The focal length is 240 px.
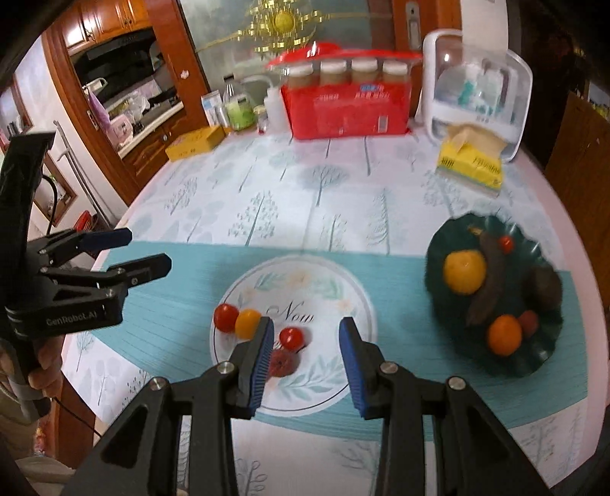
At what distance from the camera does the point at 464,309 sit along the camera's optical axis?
8.59 inches

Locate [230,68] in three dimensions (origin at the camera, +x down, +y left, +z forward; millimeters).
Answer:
(-611, 240, 516)

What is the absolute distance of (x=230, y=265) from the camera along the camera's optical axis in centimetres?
33.0

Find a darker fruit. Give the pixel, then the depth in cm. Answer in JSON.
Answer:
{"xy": [284, 362], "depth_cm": 22.1}

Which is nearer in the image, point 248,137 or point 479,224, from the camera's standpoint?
point 479,224

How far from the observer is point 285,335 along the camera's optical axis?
9.41 inches

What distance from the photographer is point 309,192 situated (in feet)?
1.288

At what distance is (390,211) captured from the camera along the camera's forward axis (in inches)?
13.36

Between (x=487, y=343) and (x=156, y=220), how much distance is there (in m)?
0.624

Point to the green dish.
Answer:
(534, 359)

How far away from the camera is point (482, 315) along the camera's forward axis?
0.646ft

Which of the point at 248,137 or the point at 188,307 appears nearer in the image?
the point at 188,307

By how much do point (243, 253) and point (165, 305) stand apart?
15.0 cm

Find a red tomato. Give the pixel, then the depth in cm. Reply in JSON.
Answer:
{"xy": [225, 317], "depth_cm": 25.6}

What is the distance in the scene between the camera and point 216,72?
522 mm

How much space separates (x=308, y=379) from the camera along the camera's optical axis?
22.7cm

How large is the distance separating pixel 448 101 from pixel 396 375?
1.755 ft

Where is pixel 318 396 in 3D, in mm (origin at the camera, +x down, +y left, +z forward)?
(140, -13, 215)

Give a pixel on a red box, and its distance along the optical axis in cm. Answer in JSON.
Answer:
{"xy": [347, 107], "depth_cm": 41.2}

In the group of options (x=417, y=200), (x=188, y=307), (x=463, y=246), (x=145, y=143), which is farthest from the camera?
(x=145, y=143)

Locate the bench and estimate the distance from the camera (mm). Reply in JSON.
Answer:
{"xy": [305, 183], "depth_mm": 411}

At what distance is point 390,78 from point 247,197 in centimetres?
39.2
